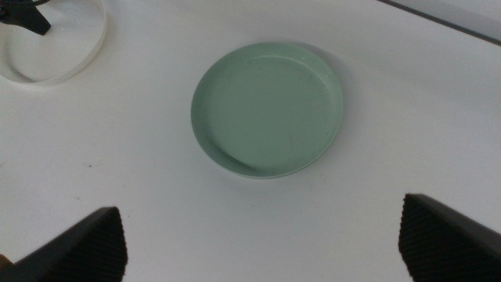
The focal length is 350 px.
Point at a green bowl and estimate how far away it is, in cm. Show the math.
Location: (268, 108)
Opposite edges: (191, 110), (342, 110)
Size in the image = 342 - 191 = 151 px
Real size ~ 18.4 cm
Depth = focal length * real size / size in the image = 350 * 18.4 / 151 = 42.6 cm
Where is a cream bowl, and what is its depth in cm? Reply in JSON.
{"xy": [54, 45], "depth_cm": 52.5}
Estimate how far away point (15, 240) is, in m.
0.422
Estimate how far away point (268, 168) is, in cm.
41.2
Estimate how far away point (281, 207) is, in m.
0.396
